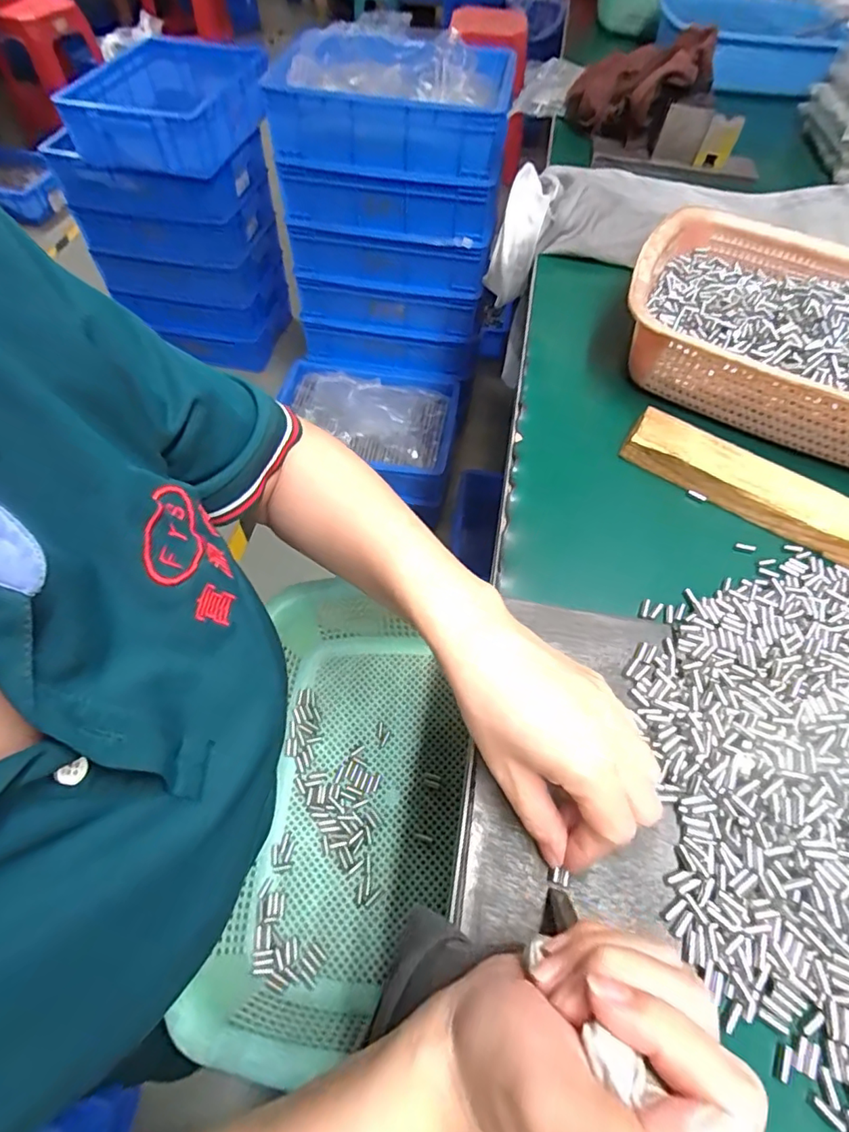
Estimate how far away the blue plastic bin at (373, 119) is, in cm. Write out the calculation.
Edge pixels: (262, 89), (507, 119)
Actual size: about 42.5 cm
Apparent size = sqrt((507 - 262)^2 + (119 - 89)^2) = 247 px
Focal length: about 530 px
Distance = focal length * actual size / apparent size = 530 * 42.5 / 247 = 91.2 cm
